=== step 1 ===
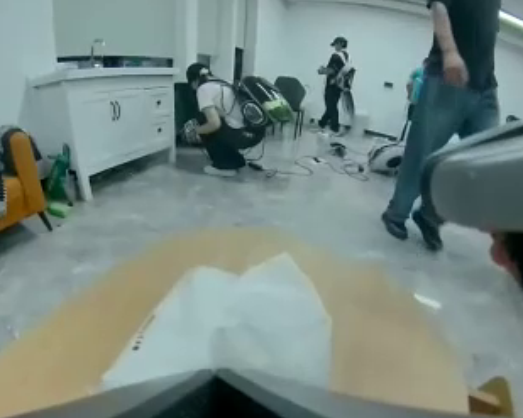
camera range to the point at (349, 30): 426 cm.
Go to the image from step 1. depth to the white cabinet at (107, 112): 138 cm.
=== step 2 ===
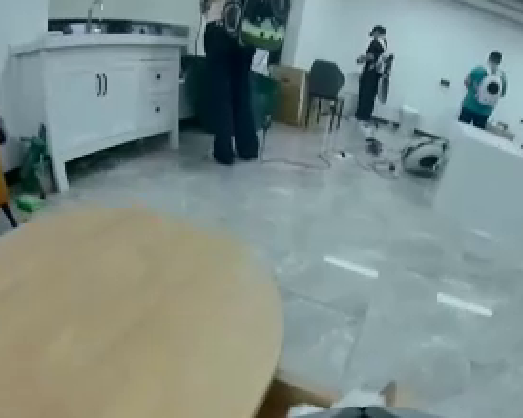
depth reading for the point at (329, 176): 203 cm.
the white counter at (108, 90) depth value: 168 cm.
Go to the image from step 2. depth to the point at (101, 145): 177 cm.
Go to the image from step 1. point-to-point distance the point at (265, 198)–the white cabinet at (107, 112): 114 cm.
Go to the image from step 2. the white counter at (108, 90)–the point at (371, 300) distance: 180 cm.
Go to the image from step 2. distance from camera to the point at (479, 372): 63 cm.
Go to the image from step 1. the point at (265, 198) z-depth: 167 cm.
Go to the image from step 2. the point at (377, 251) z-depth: 123 cm.
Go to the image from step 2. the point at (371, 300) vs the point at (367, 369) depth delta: 26 cm.
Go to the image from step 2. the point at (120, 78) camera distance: 172 cm.
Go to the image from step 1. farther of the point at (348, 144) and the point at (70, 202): The point at (348, 144).
